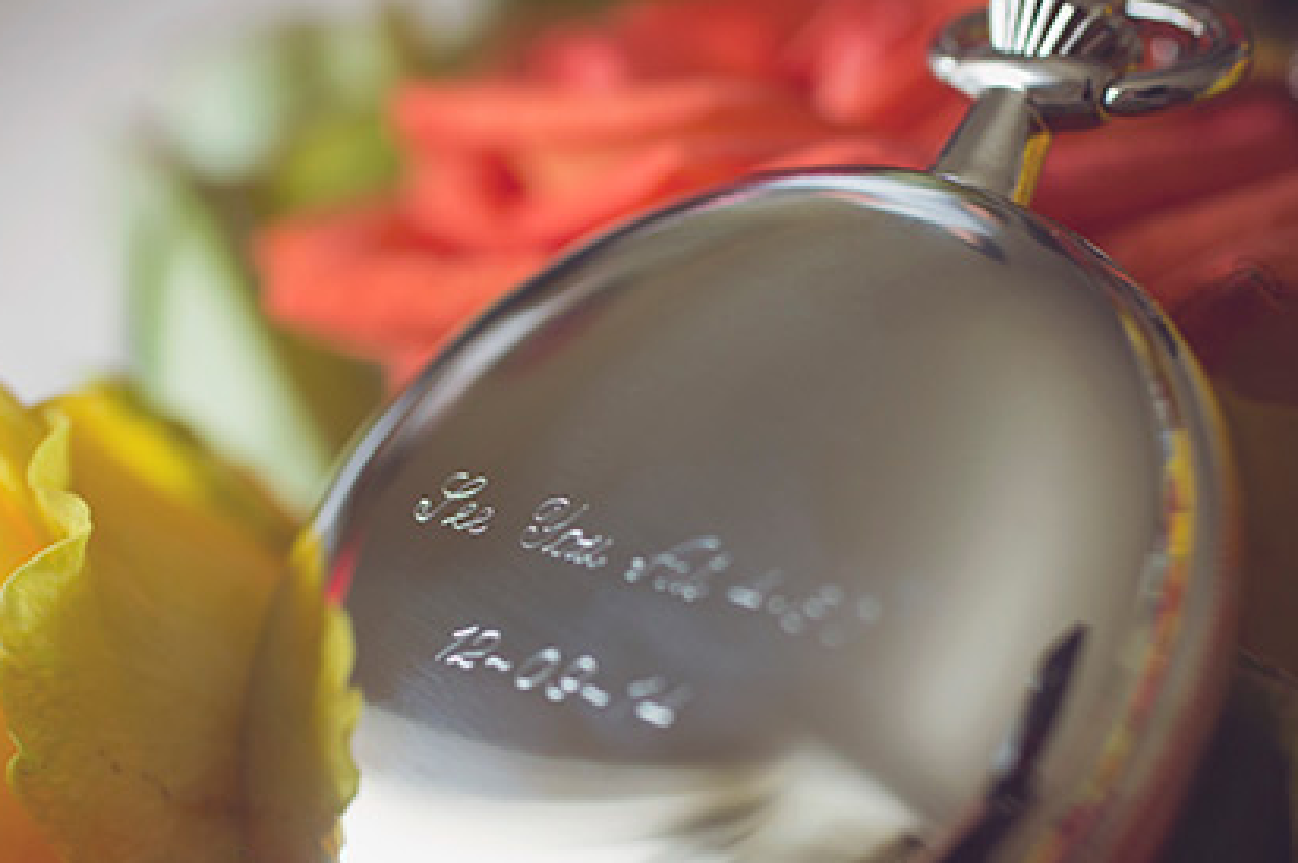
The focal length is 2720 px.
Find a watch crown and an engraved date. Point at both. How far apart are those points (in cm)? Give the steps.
Watch crown: at (1063, 20), depth ≈ 15.5 cm
Engraved date: at (565, 675), depth ≈ 13.4 cm
Difference across the image ≈ 4.6 cm
Depth difference = 15.5 − 13.4 = 2.1 cm
Total distance = √(difference across the image² + depth difference²) = √(4.6² + 2.1²) = 5.1 cm
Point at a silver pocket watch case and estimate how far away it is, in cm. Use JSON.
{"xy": [804, 581], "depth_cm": 12.9}
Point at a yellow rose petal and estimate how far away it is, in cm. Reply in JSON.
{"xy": [137, 650], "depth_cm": 14.5}
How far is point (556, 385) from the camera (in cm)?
14.7
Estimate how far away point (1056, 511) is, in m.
0.128
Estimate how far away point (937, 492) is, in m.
0.130
